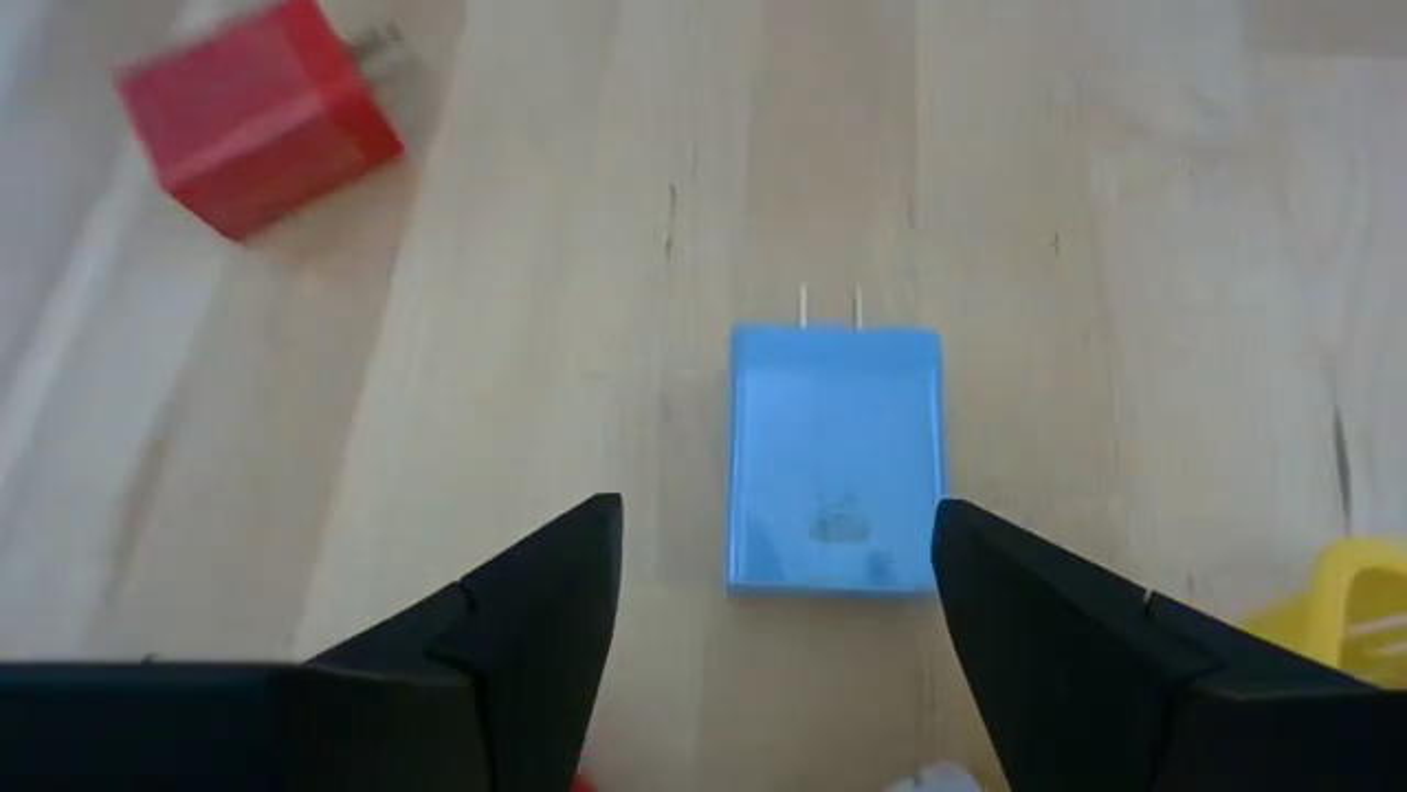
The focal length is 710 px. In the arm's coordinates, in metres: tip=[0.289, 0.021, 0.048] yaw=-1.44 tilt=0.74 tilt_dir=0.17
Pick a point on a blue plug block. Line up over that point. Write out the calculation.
Blue plug block: at (836, 460)
Spot straight below the gripper: (769, 564)
Gap right in the picture ~ 0.014 m
Gap up in the picture ~ 0.020 m
Picture right, in the arm's axes = (cos(yaw), sin(yaw)) = (cos(-1.44), sin(-1.44)) = (0.130, -0.991)
Picture up, in the arm's axes = (-sin(yaw), cos(yaw)) = (0.991, 0.130)
Move = gap right * picture right + gap up * picture up = 0.014 * (0.130, -0.991) + 0.020 * (0.991, 0.130) = (0.022, -0.011) m
New position = tip + move = (0.289, 0.021) + (0.022, -0.011) = (0.311, 0.010) m
Distance to move = sqrt(0.022**2 + (-0.011)**2) = 0.025 m
Lined up before the move (within 0.02 m)? 0.025 >= 0.02, so no
